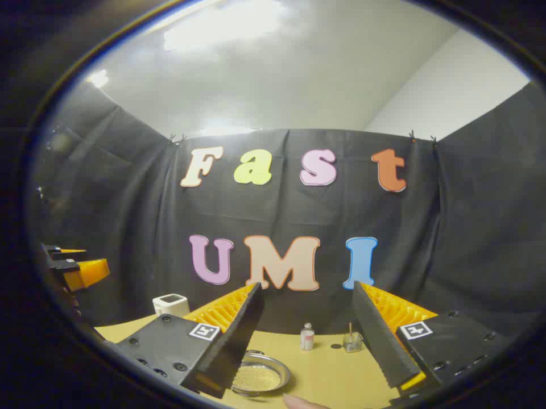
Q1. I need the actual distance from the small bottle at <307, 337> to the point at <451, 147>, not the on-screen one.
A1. About 148.8 cm.

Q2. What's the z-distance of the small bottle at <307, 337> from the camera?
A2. About 60.2 cm.

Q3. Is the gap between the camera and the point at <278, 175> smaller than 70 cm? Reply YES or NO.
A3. NO.

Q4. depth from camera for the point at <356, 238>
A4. About 82.7 cm.

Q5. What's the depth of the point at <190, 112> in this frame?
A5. About 210.3 cm.

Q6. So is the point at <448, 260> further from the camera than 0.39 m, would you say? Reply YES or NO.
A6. YES.

